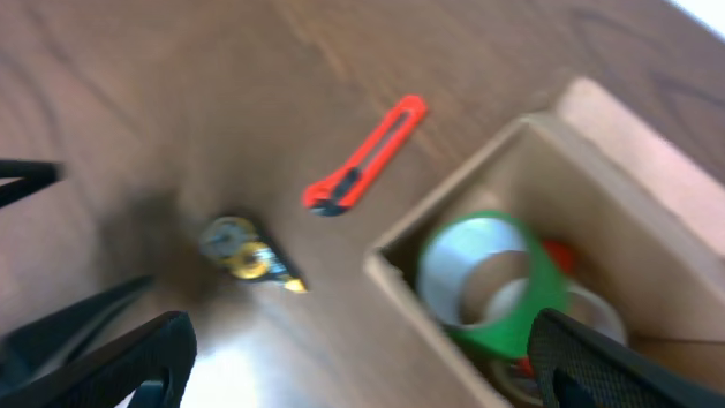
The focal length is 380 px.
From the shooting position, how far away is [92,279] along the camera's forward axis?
0.30 metres

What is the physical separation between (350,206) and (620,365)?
0.27m

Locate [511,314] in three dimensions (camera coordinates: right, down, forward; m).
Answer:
(0.085, 0.063, 0.214)

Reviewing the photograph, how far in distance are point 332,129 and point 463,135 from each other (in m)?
0.12

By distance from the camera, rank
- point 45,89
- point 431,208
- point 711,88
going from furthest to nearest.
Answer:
point 711,88 > point 45,89 > point 431,208

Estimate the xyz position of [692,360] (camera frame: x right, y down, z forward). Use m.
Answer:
(0.215, 0.102, 0.244)

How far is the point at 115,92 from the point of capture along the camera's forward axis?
13.94 inches

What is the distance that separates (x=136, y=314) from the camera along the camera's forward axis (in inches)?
11.56

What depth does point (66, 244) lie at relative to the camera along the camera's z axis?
0.31m

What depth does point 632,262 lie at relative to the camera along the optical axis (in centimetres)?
25.6

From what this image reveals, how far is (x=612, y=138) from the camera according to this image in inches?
13.16

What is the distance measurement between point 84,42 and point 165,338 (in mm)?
420

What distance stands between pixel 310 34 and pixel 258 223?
20.5 cm

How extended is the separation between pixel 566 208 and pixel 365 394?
20.5cm

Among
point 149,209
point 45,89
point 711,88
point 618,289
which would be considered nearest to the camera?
point 618,289

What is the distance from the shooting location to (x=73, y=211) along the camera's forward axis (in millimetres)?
318

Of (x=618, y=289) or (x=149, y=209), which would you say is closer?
(x=618, y=289)

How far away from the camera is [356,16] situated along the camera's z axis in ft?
1.29

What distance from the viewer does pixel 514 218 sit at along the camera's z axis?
1.093ft

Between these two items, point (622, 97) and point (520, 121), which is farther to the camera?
point (622, 97)

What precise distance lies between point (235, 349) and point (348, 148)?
0.636ft

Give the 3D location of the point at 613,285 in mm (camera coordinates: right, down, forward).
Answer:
(193, 62, 286)
